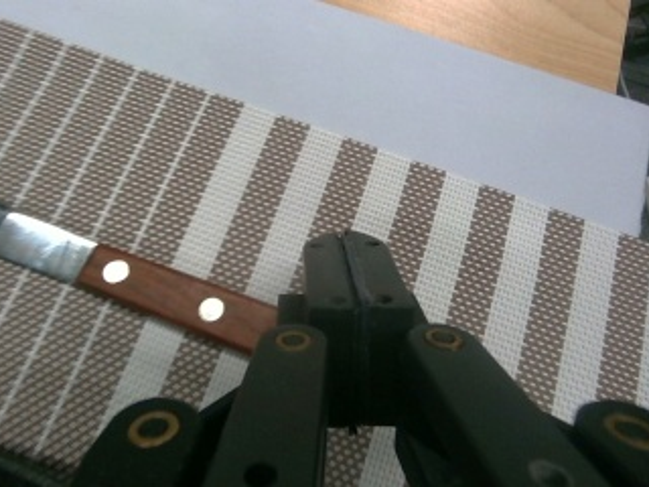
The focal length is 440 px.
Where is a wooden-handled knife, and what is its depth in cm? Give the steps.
Position in the image: (165, 285)
Opposite edges: (58, 279), (74, 235)
Apparent size = √((74 - 58)² + (279 - 235)²) = 47 px
Real size ≈ 1.3 cm
Depth = focal length × real size / apparent size = 440 × 1.3 / 47 = 12.2 cm
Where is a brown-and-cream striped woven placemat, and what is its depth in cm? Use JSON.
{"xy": [437, 214], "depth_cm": 13.4}
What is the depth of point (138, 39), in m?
0.147
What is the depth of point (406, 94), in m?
0.147
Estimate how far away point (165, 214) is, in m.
0.129
